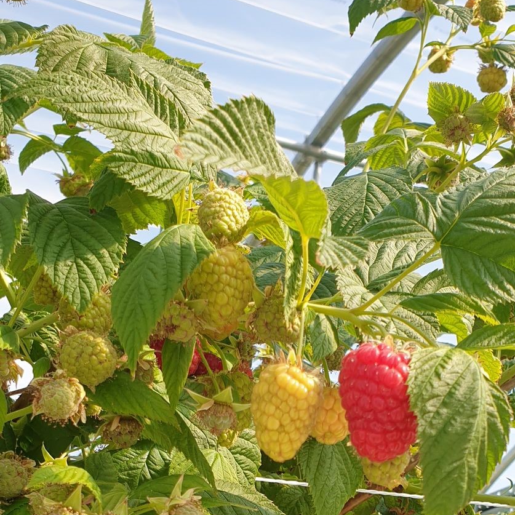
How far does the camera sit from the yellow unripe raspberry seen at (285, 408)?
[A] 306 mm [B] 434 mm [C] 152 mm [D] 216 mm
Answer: [A] 306 mm
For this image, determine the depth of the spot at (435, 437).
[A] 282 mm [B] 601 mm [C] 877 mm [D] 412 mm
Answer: [A] 282 mm
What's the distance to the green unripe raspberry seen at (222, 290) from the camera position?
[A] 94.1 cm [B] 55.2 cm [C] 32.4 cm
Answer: [C] 32.4 cm
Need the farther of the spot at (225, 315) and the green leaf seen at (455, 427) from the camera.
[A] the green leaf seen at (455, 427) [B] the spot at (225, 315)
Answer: [B] the spot at (225, 315)
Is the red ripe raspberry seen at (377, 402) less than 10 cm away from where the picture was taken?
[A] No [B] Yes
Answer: [A] No
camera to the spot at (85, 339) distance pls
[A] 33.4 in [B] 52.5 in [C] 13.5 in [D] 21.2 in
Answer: [C] 13.5 in
